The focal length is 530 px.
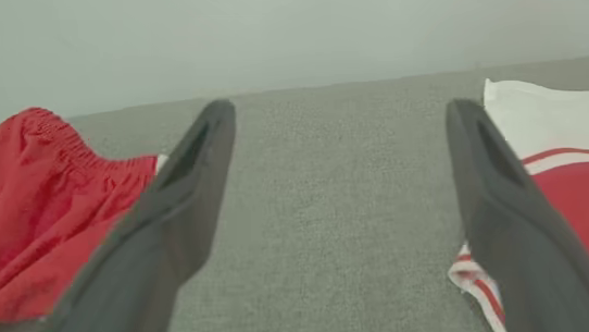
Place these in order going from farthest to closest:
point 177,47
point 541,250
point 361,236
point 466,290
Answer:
point 177,47
point 361,236
point 466,290
point 541,250

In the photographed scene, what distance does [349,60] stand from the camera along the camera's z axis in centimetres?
58.9

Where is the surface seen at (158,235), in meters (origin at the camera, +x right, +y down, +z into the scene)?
(-0.021, 0.010, 0.082)

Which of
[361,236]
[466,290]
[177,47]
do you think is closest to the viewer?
[466,290]

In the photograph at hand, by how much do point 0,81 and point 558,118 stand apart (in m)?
0.592

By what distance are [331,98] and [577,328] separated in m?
0.351

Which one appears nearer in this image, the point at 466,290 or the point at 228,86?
the point at 466,290

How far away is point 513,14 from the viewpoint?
0.551 meters

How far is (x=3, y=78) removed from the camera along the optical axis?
617 millimetres

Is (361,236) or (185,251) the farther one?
(361,236)

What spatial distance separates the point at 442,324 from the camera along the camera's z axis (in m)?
0.230

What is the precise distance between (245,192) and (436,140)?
4.95 inches

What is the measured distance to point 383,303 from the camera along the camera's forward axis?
0.798ft

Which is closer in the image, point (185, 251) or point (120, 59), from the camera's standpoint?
point (185, 251)

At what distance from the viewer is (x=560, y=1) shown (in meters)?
0.541

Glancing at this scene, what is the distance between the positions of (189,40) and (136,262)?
1.762ft

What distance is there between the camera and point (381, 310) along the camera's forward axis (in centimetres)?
24.1

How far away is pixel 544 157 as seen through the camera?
0.934 ft

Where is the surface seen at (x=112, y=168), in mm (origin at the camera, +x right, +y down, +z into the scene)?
(-104, 1, 308)

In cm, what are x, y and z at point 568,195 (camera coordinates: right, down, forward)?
(13.9, 1.5, 26.0)

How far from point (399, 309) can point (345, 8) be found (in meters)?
0.395

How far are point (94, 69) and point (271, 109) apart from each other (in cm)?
29.6

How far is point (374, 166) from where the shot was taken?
323 mm
